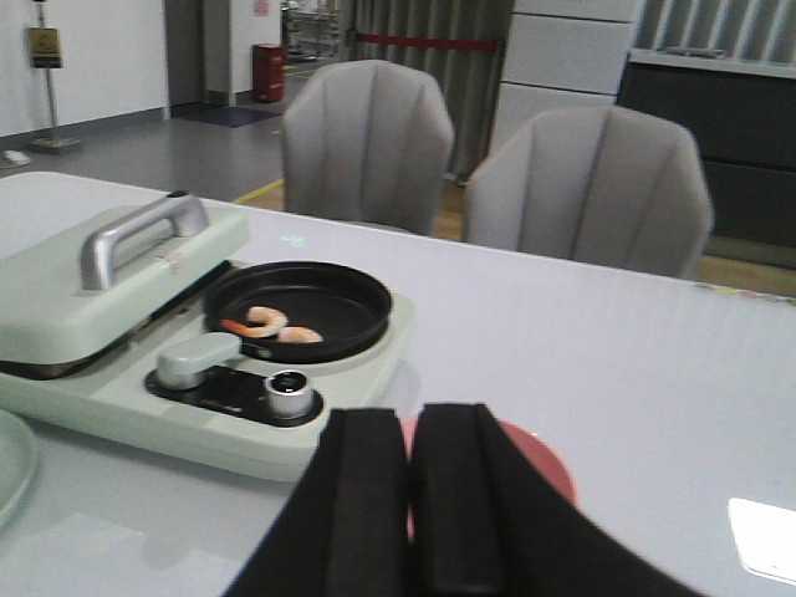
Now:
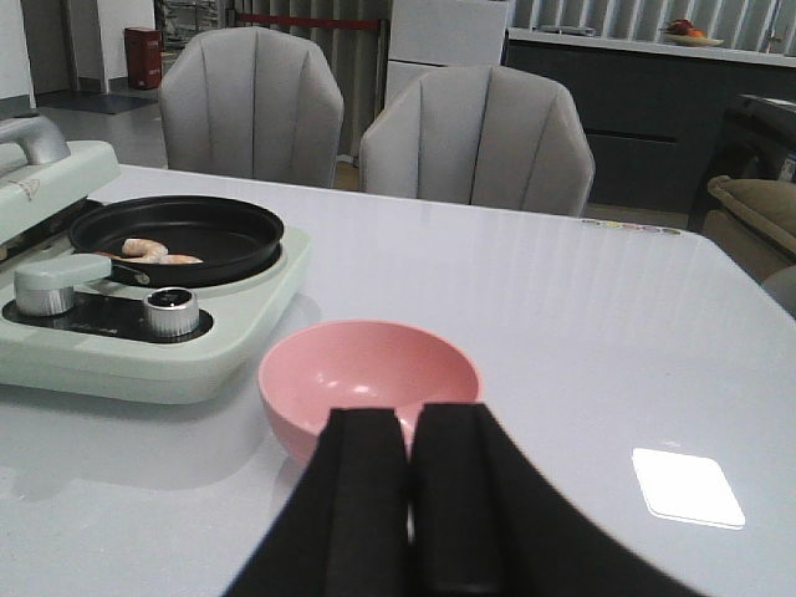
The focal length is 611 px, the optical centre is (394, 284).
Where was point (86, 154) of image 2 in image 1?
[223, 225]
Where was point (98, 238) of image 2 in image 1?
[227, 302]
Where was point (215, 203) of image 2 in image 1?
[330, 270]
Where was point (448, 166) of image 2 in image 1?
[556, 207]
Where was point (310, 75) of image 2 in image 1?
[423, 108]
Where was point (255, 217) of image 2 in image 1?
[367, 287]
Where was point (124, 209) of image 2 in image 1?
[251, 274]
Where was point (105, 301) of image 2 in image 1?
[230, 375]
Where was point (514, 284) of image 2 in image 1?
[619, 361]
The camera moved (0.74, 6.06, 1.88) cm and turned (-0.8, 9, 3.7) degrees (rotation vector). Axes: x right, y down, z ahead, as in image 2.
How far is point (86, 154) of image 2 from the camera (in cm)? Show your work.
Same point in image 1: (223, 225)
Lens distortion: small
With the camera's turn undone = (223, 225) rotated by (0.8, -9, -3.7) degrees = (109, 228)
Shift in y = 228 - 154 = 74 px
Pixels from centre = 228 - 284 = -56 px
Depth = (focal length · move down - pixels from centre · move ahead) / shift = (611 · 6.06 - (-56) · 1.88) / 74 = (3702.66 - (-105.28)) / 74 = 3807.94 / 74 = 51.5 cm
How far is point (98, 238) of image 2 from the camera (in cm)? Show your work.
Same point in image 1: (227, 302)
Lens distortion: small
With the camera's turn undone = (227, 302) rotated by (0.8, -9, -3.7) degrees = (120, 309)
Shift in y = 309 - 238 = 71 px
Pixels from centre = 309 - 284 = 25 px
Depth = (focal length · move down - pixels from centre · move ahead) / shift = (611 · 6.06 - 25 · 1.88) / 71 = (3702.66 - 47) / 71 = 3655.66 / 71 = 51.5 cm
